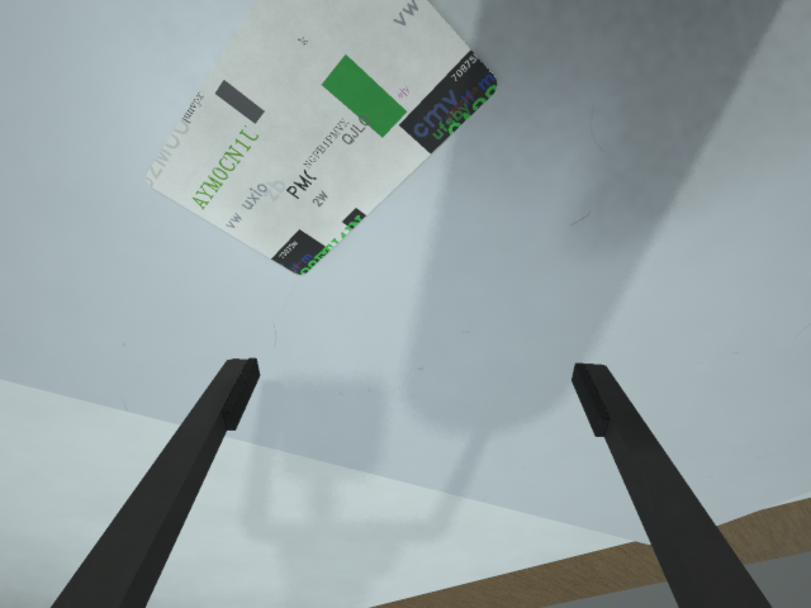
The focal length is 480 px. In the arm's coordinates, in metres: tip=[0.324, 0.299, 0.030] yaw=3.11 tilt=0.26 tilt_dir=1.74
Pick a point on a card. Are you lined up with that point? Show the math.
Card: at (318, 120)
Where the gripper would land: (409, 271)
Offset right in the picture ≈ -0.024 m
Offset up in the picture ≈ 0.053 m
Picture right, in the arm's axes = (cos(yaw), sin(yaw)) = (cos(3.11), sin(3.11)) = (-1.000, 0.032)
Picture up, in the arm's axes = (-sin(yaw), cos(yaw)) = (-0.032, -1.000)
Move = offset right · picture right + offset up · picture up = -0.024 · (-1.000, 0.032) + 0.053 · (-0.032, -1.000) = (0.022, -0.054) m
New position = tip + move = (0.324, 0.299) + (0.022, -0.054) = (0.346, 0.245) m
Distance to move = √(0.022² + (-0.054)²) = 0.058 m
Lined up (within 0.02 m)? 0.058 ≥ 0.02, so no
